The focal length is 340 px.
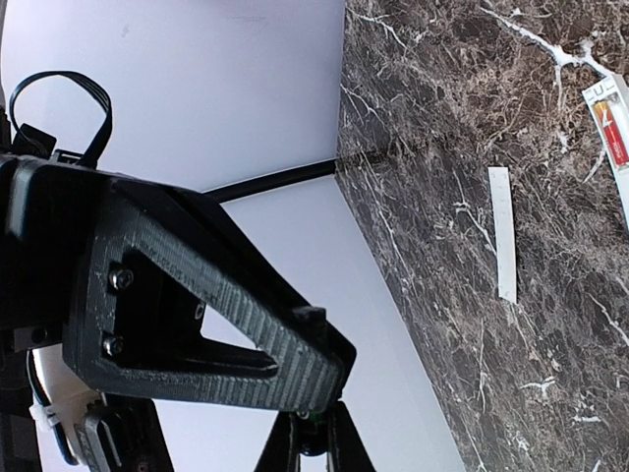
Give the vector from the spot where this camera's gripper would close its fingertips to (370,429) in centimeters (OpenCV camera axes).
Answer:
(12.5, 33.0, 50.1)

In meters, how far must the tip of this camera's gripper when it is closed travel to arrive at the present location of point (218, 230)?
0.064

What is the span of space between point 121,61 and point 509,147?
0.647m

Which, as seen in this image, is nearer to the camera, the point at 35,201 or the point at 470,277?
the point at 35,201

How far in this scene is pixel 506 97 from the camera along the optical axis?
0.839 feet

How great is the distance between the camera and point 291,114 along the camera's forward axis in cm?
77.2

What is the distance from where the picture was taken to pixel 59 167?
6.8 centimetres

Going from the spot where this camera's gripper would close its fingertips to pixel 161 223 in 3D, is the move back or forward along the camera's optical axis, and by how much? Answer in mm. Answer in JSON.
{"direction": "back", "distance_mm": 17}

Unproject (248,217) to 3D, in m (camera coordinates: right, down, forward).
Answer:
(-0.154, -0.052, 0.881)

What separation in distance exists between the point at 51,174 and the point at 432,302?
55.0cm

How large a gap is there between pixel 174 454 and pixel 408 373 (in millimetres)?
526

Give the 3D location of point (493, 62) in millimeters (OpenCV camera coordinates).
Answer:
(175, -164, 253)

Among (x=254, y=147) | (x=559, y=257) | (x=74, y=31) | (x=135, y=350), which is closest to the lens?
(x=135, y=350)

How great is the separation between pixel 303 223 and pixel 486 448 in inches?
25.81

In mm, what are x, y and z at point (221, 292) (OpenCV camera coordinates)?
(-19, 13, 75)

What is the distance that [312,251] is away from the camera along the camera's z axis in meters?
0.818

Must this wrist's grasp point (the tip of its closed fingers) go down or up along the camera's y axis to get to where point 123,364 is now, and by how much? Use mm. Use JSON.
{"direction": "up", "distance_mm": 19}

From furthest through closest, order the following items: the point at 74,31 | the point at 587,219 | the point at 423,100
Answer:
the point at 74,31 > the point at 423,100 > the point at 587,219

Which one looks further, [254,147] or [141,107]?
[254,147]

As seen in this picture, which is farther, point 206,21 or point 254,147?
point 254,147

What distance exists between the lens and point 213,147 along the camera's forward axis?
0.779 meters

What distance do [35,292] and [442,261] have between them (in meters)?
0.479

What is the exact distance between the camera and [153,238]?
0.247 feet

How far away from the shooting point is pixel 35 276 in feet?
0.233

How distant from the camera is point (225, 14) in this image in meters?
0.515

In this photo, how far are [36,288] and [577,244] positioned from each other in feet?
1.114

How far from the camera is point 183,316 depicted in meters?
0.110
